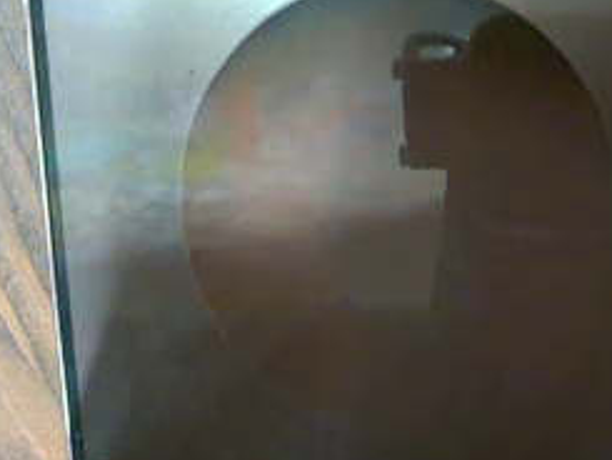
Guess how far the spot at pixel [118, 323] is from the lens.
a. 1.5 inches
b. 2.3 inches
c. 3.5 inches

c

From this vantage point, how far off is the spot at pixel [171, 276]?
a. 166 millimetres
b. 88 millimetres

b

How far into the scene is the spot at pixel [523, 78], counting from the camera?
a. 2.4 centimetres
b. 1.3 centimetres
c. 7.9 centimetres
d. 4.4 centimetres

c

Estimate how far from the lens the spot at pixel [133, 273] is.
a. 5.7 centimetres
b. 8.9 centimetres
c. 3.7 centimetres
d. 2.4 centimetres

b

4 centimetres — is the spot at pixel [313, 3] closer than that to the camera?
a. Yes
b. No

b

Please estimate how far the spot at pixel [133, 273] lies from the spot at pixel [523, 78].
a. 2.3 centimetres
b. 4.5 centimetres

b

